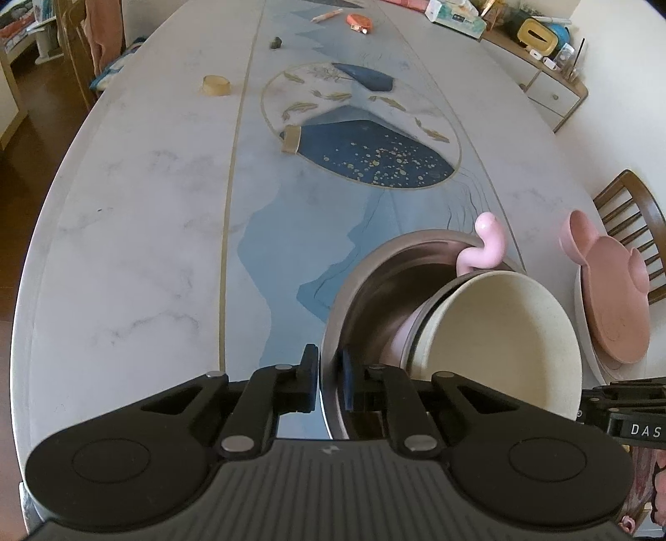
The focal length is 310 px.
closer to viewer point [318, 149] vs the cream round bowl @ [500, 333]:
cream round bowl @ [500, 333]
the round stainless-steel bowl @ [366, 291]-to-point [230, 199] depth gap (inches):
3.0
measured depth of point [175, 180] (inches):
9.2
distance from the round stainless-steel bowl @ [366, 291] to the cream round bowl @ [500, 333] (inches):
3.1
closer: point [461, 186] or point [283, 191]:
point [283, 191]
